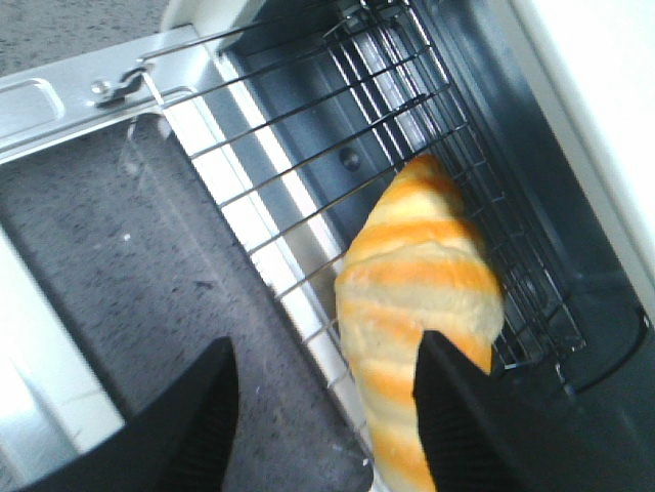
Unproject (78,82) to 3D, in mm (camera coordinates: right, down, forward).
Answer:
(-114, -69, 228)

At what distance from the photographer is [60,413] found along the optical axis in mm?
195

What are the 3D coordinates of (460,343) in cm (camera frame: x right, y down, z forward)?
(5.2, 4.4, 20.2)

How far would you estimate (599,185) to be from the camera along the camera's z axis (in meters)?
0.151

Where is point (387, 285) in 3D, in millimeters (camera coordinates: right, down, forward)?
(23, 20, 203)

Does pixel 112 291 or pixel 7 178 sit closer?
pixel 7 178

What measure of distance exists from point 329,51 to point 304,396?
0.213 m

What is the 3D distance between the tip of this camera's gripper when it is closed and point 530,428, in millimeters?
52

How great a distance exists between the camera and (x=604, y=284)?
350 millimetres

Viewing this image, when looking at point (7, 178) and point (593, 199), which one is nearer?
point (593, 199)

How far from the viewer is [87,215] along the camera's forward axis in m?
0.250

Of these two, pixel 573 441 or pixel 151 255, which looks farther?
pixel 151 255

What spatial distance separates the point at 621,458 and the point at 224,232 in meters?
0.235

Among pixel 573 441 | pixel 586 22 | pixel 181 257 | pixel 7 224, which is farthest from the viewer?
pixel 181 257

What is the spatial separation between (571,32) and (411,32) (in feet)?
0.655

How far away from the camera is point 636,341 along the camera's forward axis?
293 mm

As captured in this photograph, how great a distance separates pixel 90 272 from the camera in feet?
0.803

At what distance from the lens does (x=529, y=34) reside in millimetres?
141

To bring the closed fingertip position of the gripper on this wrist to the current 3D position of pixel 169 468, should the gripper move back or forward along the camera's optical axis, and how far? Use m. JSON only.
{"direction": "back", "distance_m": 0.050}

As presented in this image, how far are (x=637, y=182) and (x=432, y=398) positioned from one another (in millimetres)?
92

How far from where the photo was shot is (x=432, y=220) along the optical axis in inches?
8.44

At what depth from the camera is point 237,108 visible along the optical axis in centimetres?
26.6

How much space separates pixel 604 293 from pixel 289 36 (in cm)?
26.6

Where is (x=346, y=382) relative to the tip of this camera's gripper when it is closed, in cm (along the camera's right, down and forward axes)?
(0.7, 4.0, 12.6)

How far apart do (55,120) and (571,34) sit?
20.3 cm

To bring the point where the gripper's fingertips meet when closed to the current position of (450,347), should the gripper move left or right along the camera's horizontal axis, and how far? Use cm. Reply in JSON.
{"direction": "right", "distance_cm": 2.4}

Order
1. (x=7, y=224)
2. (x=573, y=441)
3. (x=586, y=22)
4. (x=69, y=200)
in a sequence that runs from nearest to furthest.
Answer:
(x=573, y=441) → (x=586, y=22) → (x=7, y=224) → (x=69, y=200)
